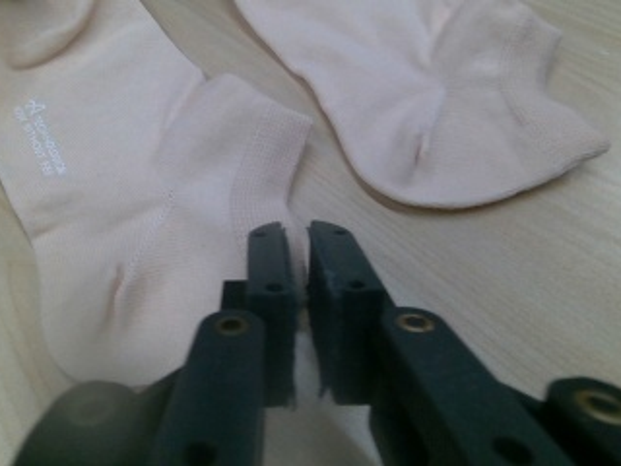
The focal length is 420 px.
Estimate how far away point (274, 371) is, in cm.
7.8
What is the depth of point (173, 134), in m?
0.144
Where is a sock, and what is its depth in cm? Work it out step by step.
Pixel: (144, 154)
Opposite edges: (12, 206), (296, 113)
Apparent span = √((296 − 12)² + (206 − 113)²) = 299 px
Physical span ≈ 9.5 cm
Distance from the camera = focal length × physical span / apparent span = 420 × 9.5 / 299 = 13.3 cm
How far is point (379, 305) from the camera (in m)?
0.075
